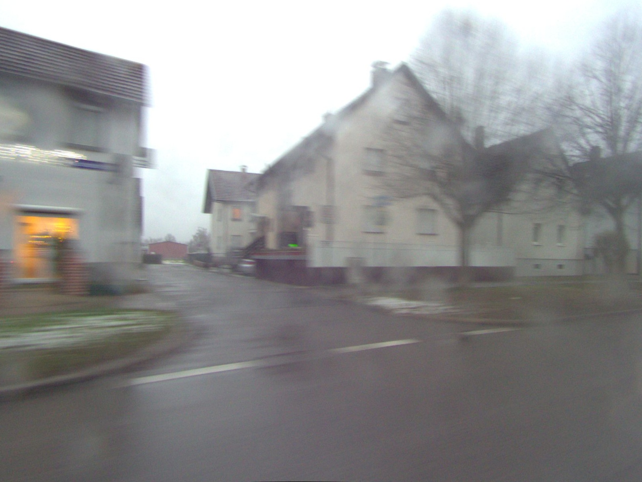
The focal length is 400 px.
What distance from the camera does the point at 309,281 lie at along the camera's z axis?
15.2 m

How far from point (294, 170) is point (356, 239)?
976 centimetres

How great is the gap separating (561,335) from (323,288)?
734 cm

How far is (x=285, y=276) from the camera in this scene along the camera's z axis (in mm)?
17342

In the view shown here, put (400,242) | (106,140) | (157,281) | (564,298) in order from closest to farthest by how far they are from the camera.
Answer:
1. (564,298)
2. (106,140)
3. (157,281)
4. (400,242)

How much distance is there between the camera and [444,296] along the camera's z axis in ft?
36.0

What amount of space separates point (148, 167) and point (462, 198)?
1133 cm

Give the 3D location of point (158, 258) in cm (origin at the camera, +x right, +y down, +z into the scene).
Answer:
(-2669, 268, 6367)

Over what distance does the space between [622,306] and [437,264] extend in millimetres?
8210

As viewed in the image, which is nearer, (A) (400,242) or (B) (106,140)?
(B) (106,140)

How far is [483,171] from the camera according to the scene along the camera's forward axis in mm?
12990

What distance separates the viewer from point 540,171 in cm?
1243

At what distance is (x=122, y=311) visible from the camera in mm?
7219

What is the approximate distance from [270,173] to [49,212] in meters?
17.1

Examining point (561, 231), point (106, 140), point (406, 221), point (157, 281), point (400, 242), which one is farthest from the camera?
point (561, 231)

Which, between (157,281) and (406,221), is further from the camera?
(406,221)

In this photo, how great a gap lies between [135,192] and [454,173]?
11.1 meters

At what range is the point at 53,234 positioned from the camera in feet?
37.5

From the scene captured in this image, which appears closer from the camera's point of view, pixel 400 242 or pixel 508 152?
pixel 508 152

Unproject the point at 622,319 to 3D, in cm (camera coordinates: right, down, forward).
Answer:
(674, 169, 917)

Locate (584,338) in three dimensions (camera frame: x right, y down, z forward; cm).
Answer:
(452, 161, 702)

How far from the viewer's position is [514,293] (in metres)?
11.8

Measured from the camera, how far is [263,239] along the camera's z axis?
29.1 meters
